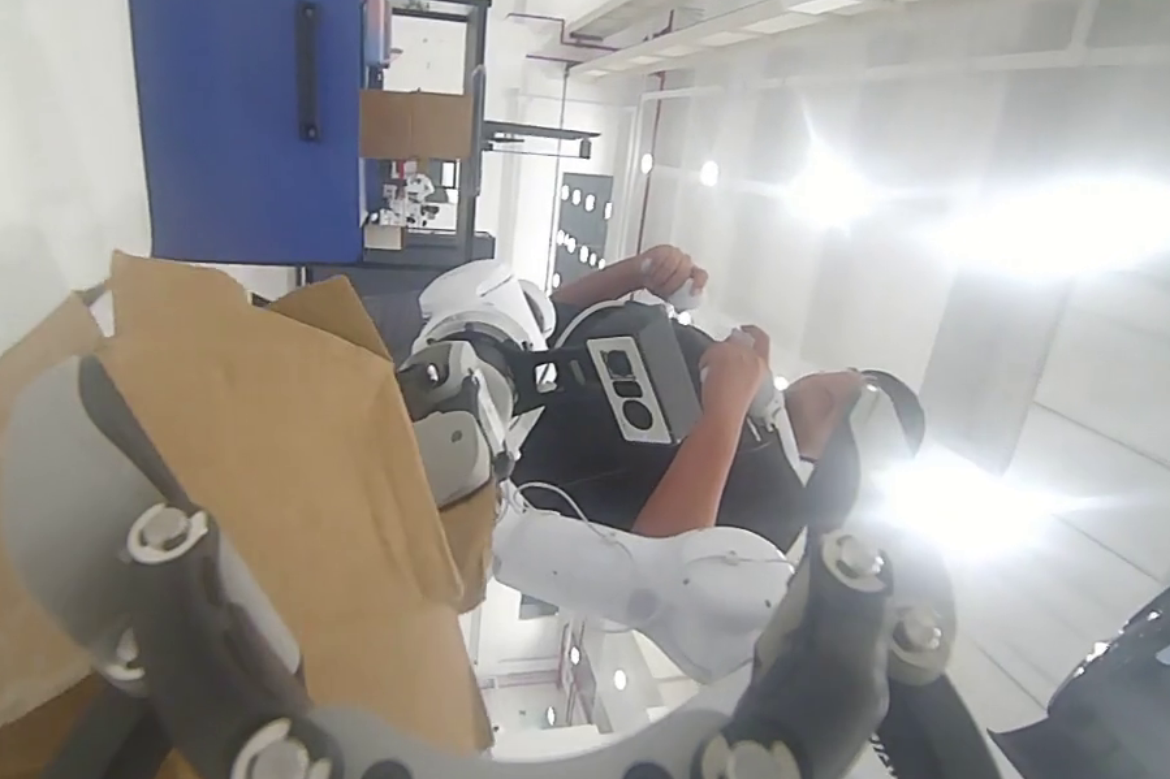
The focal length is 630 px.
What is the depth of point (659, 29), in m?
7.68
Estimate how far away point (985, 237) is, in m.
4.75
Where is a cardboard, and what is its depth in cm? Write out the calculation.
Pixel: (401, 126)
Opposite edges: (416, 158), (417, 92)
Apparent size = √((417 − 416)² + (158 − 92)²) = 66 px
Actual size ≈ 8.2 cm
Distance = focal length × actual size / apparent size = 630 × 8.2 / 66 = 78.3 cm
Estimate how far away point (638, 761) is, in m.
0.06
